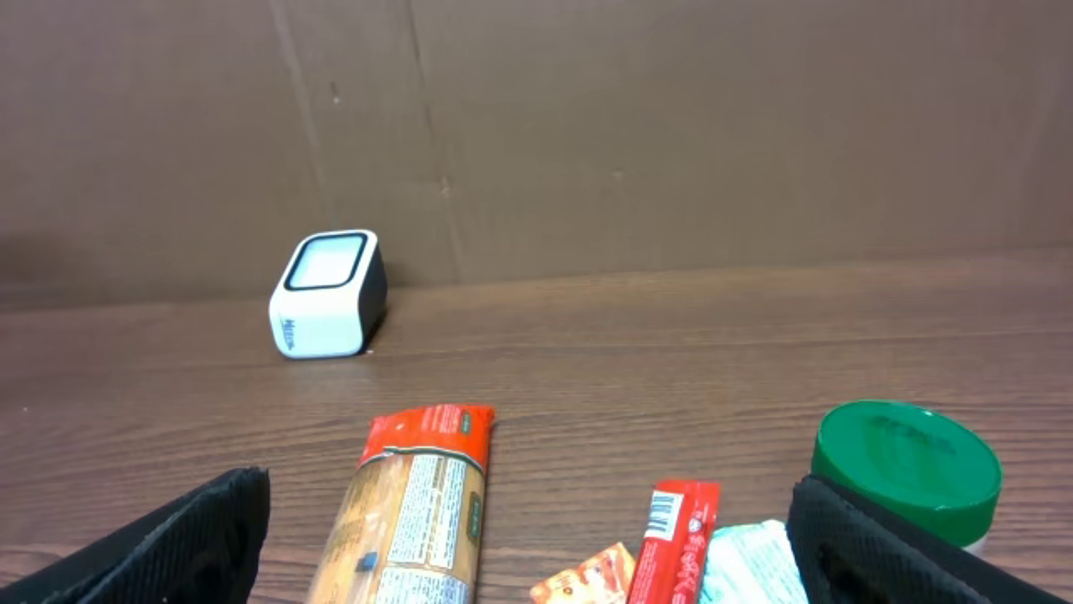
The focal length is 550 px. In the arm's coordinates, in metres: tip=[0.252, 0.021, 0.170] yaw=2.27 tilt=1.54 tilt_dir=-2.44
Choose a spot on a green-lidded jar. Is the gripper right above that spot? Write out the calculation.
Green-lidded jar: at (907, 465)
Where the gripper would land: below the picture
Error right in the picture ≈ 0.143 m
Error up in the picture ≈ 0.099 m
Picture right, in the arm's axes = (cos(yaw), sin(yaw)) = (cos(2.27), sin(2.27)) = (-0.644, 0.765)
Picture up, in the arm's axes = (-sin(yaw), cos(yaw)) = (-0.765, -0.644)
Move = error right · picture right + error up · picture up = 0.143 · (-0.644, 0.765) + 0.099 · (-0.765, -0.644) = (-0.168, 0.046) m
New position = tip + move = (0.252, 0.021) + (-0.168, 0.046) = (0.084, 0.067) m
Distance to move = √((-0.168)² + 0.046²) = 0.174 m
Lined up (within 0.02 m)? 0.174 ≥ 0.02, so no
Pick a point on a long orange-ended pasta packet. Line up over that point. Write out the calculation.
Long orange-ended pasta packet: at (411, 520)
Where the gripper would land: below the picture
Error right in the picture ≈ -0.080 m
Error up in the picture ≈ 0.134 m
Picture right, in the arm's axes = (cos(yaw), sin(yaw)) = (cos(2.27), sin(2.27)) = (-0.644, 0.765)
Picture up, in the arm's axes = (-sin(yaw), cos(yaw)) = (-0.765, -0.644)
Move = error right · picture right + error up · picture up = -0.080 · (-0.644, 0.765) + 0.134 · (-0.765, -0.644) = (-0.051, -0.147) m
New position = tip + move = (0.252, 0.021) + (-0.051, -0.147) = (0.201, -0.126) m
Distance to move = √((-0.051)² + (-0.147)²) = 0.156 m
Already lined up (within 0.02 m)? 0.156 ≥ 0.02, so no
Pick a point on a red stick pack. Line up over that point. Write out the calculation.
Red stick pack: at (673, 536)
Where the gripper would land: below the picture
Error right in the picture ≈ 0.051 m
Error up in the picture ≈ 0.112 m
Picture right, in the arm's axes = (cos(yaw), sin(yaw)) = (cos(2.27), sin(2.27)) = (-0.644, 0.765)
Picture up, in the arm's axes = (-sin(yaw), cos(yaw)) = (-0.765, -0.644)
Move = error right · picture right + error up · picture up = 0.051 · (-0.644, 0.765) + 0.112 · (-0.765, -0.644) = (-0.119, -0.033) m
New position = tip + move = (0.252, 0.021) + (-0.119, -0.033) = (0.133, -0.012) m
Distance to move = √((-0.119)² + (-0.033)²) = 0.123 m
Already lined up (within 0.02 m)? 0.123 ≥ 0.02, so no
